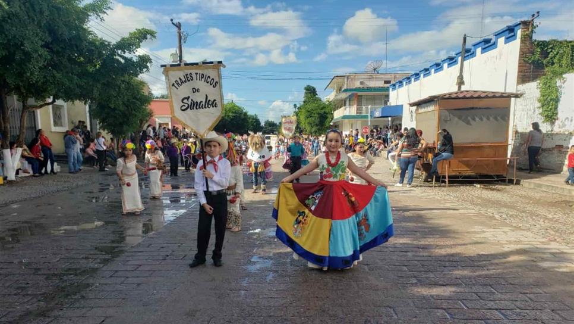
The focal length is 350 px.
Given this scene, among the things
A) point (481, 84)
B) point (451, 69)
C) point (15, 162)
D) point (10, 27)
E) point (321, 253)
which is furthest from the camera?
point (451, 69)

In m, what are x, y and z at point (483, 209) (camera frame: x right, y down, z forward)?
(4.27, 1.04, 7.57)

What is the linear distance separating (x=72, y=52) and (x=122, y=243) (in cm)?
781

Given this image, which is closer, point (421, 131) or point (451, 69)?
point (421, 131)

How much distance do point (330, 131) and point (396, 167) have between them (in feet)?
31.1

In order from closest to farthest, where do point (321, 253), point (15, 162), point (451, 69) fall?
point (321, 253)
point (15, 162)
point (451, 69)

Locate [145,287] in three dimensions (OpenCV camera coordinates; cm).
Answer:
(-157, 140, 388)

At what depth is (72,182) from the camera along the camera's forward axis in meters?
12.2

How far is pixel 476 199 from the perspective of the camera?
873cm

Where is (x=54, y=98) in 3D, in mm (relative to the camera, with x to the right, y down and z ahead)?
(-8019, -2187, 12062)

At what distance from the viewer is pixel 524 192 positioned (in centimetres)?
975

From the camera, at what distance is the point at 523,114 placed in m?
13.6

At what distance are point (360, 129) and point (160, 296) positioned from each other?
42.1 metres

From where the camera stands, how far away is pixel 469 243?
5.32m

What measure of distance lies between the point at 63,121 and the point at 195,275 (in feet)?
64.6

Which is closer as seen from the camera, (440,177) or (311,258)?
(311,258)

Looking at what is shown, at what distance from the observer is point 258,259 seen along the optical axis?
4.75 metres

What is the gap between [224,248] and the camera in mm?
5258

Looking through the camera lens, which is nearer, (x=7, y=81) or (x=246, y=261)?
(x=246, y=261)

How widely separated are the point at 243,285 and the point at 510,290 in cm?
287

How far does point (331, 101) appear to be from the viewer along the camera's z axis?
190ft

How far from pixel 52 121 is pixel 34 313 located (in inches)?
726

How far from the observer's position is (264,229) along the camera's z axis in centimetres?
633
